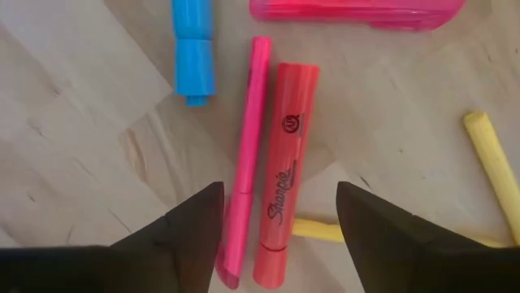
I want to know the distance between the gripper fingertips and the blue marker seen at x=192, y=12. Approx. 3.2 in
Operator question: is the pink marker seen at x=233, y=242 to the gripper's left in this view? Yep
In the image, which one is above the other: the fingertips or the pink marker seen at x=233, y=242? The fingertips
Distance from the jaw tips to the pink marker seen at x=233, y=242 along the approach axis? Approx. 0.7 in
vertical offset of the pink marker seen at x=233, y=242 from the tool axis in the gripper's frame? 1.6 in down
